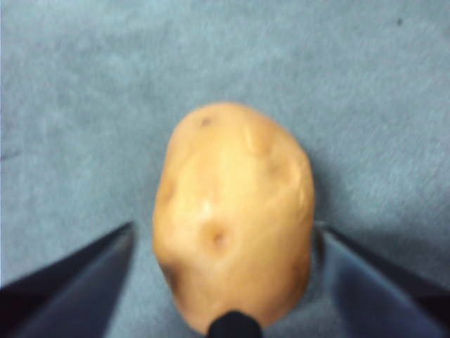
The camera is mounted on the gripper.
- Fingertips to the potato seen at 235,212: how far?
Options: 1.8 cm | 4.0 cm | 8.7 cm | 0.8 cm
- 4.0 cm
